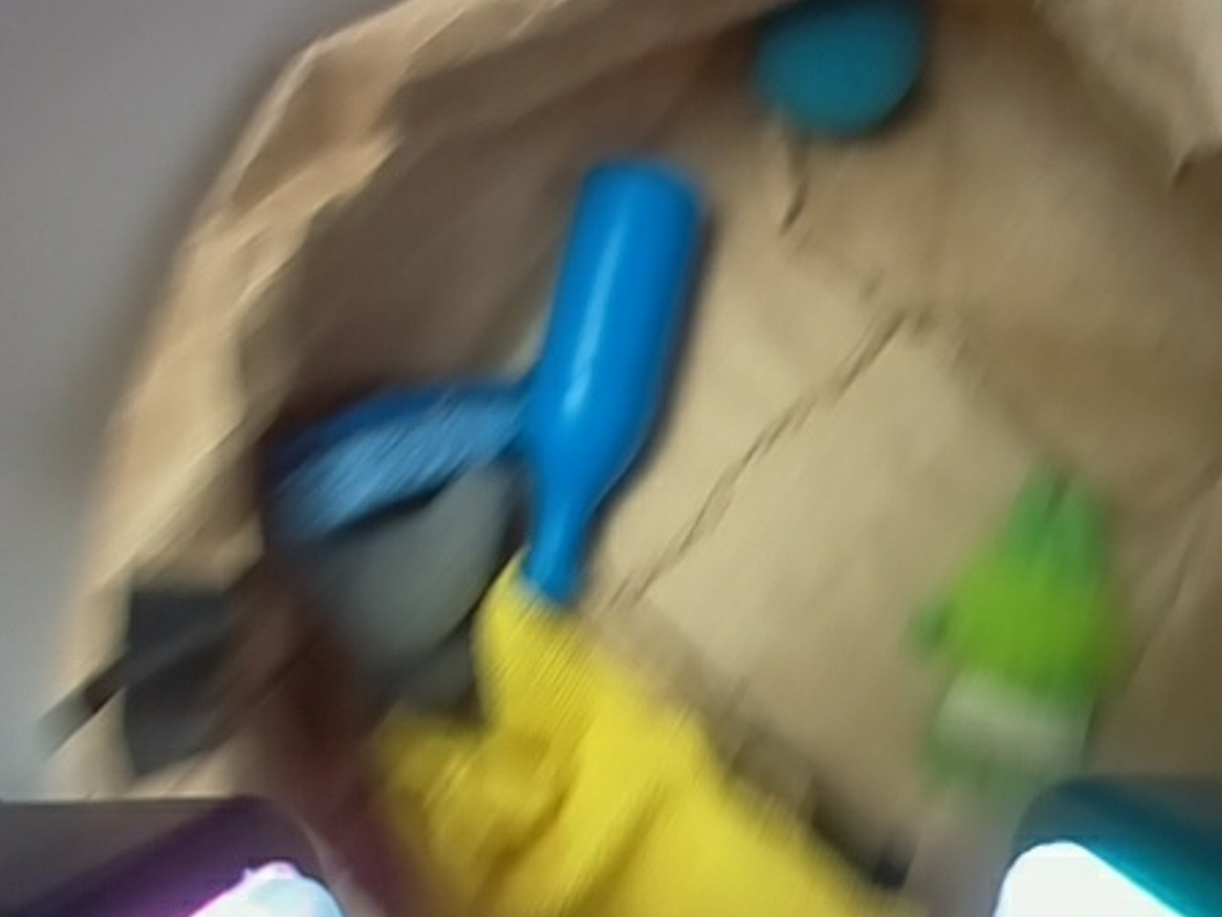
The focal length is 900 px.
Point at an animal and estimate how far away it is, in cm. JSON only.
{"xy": [1026, 626], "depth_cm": 19.9}
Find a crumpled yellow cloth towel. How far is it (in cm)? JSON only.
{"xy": [606, 817], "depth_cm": 22.0}
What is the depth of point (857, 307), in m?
0.233
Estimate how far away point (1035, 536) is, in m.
0.201
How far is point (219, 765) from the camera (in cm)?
15.4
